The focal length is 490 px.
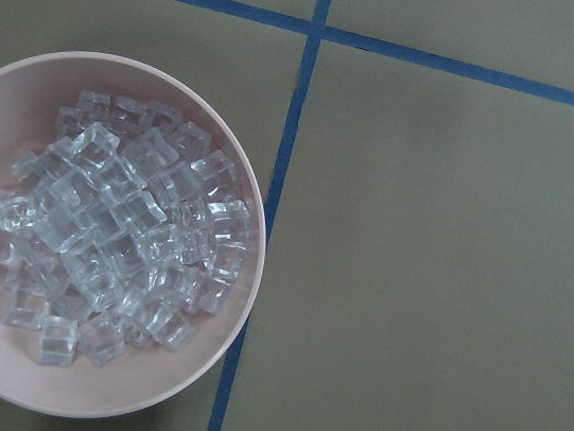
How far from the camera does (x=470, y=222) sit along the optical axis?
1.223 ft

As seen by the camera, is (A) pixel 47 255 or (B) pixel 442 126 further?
(B) pixel 442 126

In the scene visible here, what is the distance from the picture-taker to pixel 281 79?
1.184 feet

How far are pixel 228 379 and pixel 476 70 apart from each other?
0.30 metres

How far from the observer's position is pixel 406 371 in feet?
1.24

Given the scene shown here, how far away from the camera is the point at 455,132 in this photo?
36.7cm

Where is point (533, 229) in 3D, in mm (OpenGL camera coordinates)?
(187, -11, -374)

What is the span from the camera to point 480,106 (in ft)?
1.20

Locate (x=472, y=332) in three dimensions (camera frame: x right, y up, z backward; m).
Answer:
(0.142, -0.090, -0.379)

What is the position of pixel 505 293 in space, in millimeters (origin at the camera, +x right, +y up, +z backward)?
(167, -60, -377)

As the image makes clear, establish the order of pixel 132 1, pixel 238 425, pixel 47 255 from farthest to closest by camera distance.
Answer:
pixel 238 425 > pixel 132 1 > pixel 47 255

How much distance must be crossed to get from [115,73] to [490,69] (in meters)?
0.27

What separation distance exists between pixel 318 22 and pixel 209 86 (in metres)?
0.09

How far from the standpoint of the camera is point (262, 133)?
1.192 feet

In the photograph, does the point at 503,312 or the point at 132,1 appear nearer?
the point at 132,1

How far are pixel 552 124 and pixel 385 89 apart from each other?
129 millimetres

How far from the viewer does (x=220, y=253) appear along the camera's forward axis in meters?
0.32

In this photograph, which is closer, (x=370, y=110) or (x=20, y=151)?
(x=20, y=151)

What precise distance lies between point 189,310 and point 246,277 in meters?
0.06

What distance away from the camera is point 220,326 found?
303mm

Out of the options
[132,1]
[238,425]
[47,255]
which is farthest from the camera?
[238,425]

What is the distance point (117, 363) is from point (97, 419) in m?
0.08

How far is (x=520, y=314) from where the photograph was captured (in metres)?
0.38
